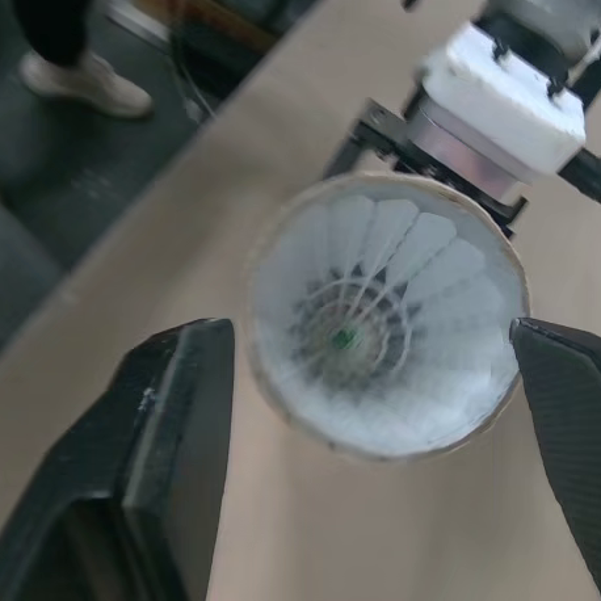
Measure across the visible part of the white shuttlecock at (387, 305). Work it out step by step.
Physical size: about 6.8 cm
Endpoints: (363, 454), (408, 176)
Size in the image = sqrt((408 - 363)^2 + (454 - 176)^2) = 282 px
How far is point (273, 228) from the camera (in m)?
0.12
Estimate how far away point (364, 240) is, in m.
0.14
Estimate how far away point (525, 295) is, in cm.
12.5
